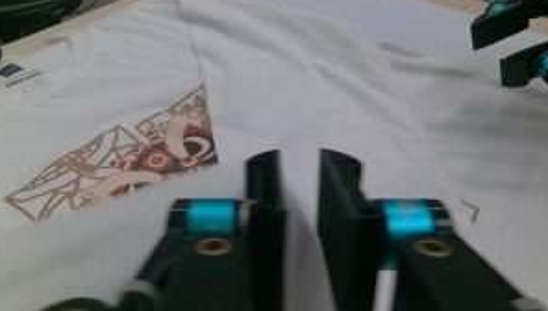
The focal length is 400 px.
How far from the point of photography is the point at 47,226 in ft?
0.727

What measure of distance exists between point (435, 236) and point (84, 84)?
1.074ft

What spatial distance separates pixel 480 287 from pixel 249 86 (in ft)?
0.953

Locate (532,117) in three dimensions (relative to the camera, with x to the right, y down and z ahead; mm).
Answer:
(210, -30, 333)

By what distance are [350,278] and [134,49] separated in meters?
0.353

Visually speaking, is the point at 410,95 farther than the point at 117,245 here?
Yes

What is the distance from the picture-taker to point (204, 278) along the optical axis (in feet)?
0.205

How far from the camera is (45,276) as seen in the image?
19.8 centimetres

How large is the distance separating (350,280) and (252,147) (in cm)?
20.0

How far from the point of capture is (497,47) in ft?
1.385

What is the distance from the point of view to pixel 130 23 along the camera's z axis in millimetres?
414

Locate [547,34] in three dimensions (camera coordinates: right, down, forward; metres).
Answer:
(0.300, -0.133, 0.455)

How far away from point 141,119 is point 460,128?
0.810ft

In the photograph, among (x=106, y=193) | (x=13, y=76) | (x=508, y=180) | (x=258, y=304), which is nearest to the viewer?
(x=258, y=304)

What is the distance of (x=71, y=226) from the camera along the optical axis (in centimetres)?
22.3

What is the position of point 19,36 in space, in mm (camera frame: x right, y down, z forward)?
(-651, -305, 1019)

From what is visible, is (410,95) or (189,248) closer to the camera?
(189,248)

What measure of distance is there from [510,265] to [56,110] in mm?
325

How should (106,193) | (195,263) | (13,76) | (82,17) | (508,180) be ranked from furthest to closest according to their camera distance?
1. (82,17)
2. (13,76)
3. (508,180)
4. (106,193)
5. (195,263)

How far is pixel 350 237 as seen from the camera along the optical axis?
0.084 m

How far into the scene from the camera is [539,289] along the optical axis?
21.3cm

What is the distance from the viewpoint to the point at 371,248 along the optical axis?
8.4cm

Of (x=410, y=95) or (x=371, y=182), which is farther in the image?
(x=410, y=95)
